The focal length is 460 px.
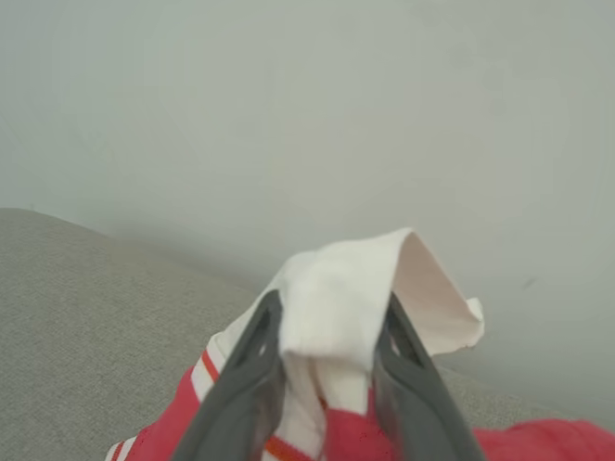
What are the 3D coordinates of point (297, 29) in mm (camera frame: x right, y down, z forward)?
(-8, -170, 411)

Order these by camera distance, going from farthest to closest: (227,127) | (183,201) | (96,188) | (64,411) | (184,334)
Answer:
1. (96,188)
2. (183,201)
3. (227,127)
4. (184,334)
5. (64,411)

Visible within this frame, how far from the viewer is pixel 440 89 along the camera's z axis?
362 millimetres

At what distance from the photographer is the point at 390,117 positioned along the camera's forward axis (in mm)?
394

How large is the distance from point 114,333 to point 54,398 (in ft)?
0.210

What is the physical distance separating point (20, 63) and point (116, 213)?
0.742 feet

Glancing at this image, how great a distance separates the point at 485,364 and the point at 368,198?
0.675 ft

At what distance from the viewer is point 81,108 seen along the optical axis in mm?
627

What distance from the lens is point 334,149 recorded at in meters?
0.438

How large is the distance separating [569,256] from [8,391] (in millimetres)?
415

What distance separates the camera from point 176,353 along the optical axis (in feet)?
1.009

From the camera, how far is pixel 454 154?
37.5cm

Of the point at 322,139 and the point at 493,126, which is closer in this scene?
the point at 493,126

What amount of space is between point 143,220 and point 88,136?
0.416 ft

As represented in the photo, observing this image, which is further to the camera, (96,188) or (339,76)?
(96,188)

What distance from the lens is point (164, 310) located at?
0.358m

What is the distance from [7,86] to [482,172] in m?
0.678

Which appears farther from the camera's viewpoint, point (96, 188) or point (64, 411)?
point (96, 188)

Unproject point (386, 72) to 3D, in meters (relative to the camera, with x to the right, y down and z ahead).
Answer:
(0.064, -0.127, 0.381)

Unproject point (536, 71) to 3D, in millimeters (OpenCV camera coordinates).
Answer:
(160, -111, 319)

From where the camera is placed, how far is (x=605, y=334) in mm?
359

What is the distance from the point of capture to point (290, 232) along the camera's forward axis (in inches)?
20.24

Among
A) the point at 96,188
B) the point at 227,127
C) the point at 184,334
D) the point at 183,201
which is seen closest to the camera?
the point at 184,334
